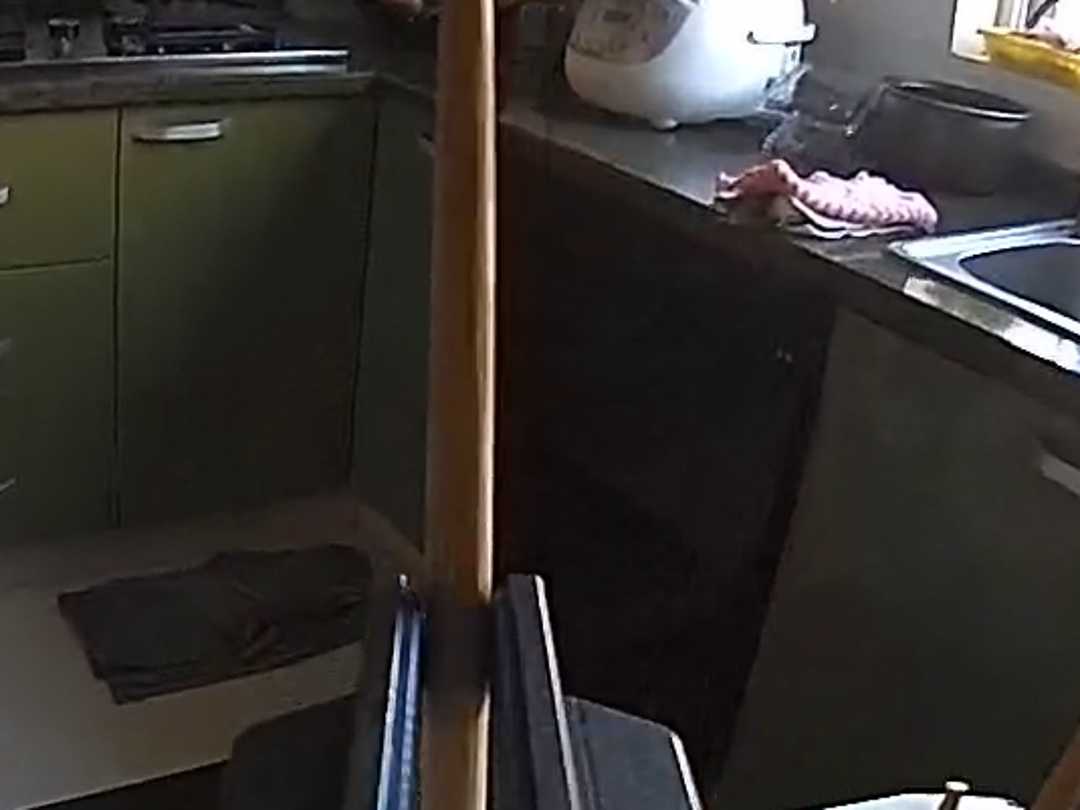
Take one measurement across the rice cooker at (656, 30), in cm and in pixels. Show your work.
Real size ≈ 29.0 cm
Edge pixels: (582, 7), (790, 74)
Size in pixels = sqrt((790 - 582)^2 + (74 - 7)^2) = 219 px
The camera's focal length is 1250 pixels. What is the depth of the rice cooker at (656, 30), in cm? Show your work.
Depth = focal length * real size / size in pixels = 1250 * 29.0 / 219 = 165.5 cm
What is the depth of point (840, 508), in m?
1.15
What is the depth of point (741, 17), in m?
1.55
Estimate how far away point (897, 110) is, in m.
1.47
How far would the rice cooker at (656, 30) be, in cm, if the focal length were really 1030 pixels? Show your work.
Depth = focal length * real size / size in pixels = 1030 * 29.0 / 219 = 136.4 cm
